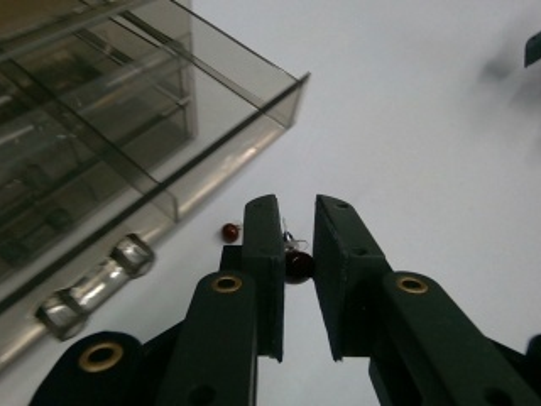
1. What's the distance to the spot at (455, 104) from the camera position? Answer in meters. No need to be exact. Tell me briefly.
0.32 m.
2. I need to know which is nearer the camera, the spot at (327, 369) or the spot at (266, 274). Answer in a sentence.
That would be the spot at (266, 274).
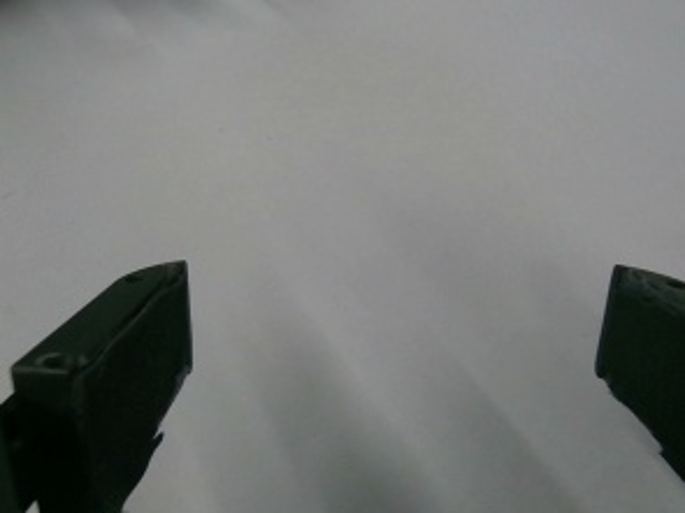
3. What's the distance to the spot at (84, 70) from the camera position? Answer in meters. No need to be exact. Tell me briefly.
0.25 m.
4. I need to know which is nearer the camera, the spot at (618, 230) or the spot at (77, 5). Answer in a sentence.
That would be the spot at (618, 230).
